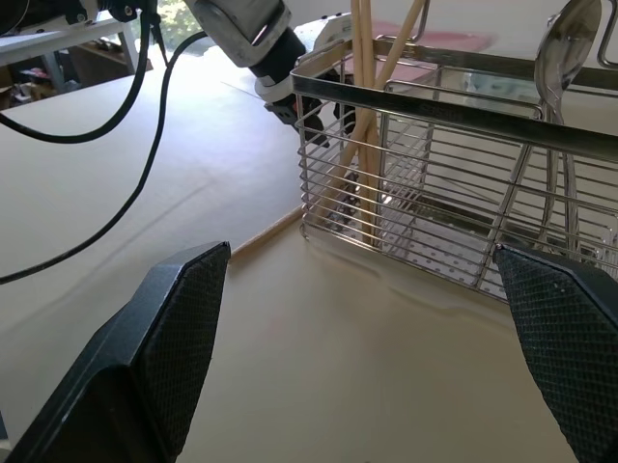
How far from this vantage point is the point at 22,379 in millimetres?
240

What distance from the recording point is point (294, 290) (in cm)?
28.4

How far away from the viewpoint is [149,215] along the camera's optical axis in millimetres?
363

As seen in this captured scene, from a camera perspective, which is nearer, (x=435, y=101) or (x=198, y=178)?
(x=435, y=101)

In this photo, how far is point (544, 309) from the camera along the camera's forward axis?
0.08m

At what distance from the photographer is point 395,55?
25.1 cm

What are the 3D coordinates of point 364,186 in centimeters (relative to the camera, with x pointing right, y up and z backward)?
(4.5, 3.4, -28.4)

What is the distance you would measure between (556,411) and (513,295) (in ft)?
0.09

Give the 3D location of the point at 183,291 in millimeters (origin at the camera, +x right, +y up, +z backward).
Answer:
(-23, -11, -72)

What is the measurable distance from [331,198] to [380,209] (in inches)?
1.58

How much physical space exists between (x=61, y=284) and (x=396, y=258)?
0.862 ft

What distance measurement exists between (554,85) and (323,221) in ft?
0.60

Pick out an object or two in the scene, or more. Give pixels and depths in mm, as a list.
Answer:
- metal spoon [566,58]: 195 mm

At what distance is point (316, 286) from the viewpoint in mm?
285

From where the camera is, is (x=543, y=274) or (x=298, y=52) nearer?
(x=543, y=274)

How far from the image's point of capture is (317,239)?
1.059 ft

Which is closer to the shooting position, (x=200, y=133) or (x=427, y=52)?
(x=427, y=52)

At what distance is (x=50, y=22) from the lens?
0.25 meters
